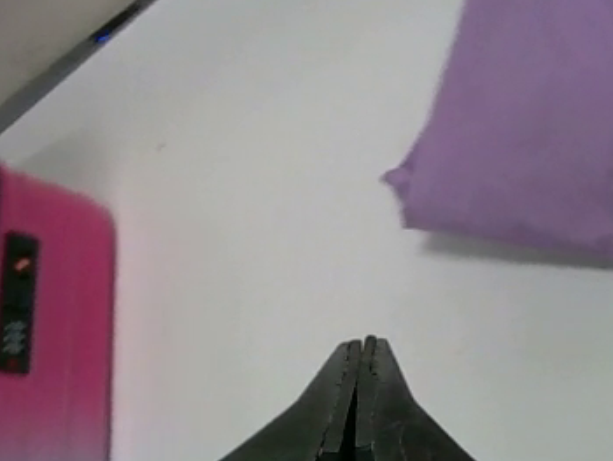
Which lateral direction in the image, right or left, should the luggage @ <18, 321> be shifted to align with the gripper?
right

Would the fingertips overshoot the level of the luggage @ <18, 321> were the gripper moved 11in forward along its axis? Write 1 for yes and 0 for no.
1

